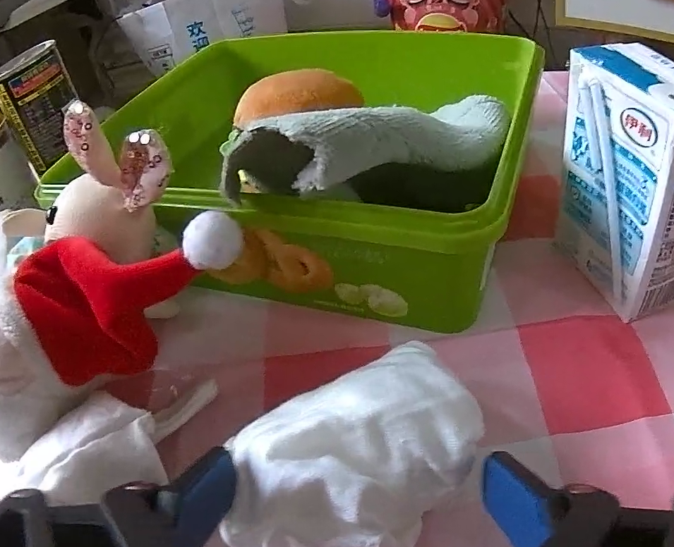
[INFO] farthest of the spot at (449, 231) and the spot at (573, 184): the spot at (573, 184)
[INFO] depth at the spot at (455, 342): 21.7 centimetres
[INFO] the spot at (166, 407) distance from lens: 21.6 centimetres
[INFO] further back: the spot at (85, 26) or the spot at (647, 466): the spot at (85, 26)
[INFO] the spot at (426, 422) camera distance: 14.5 centimetres
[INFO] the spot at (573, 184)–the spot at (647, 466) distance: 12.5 centimetres
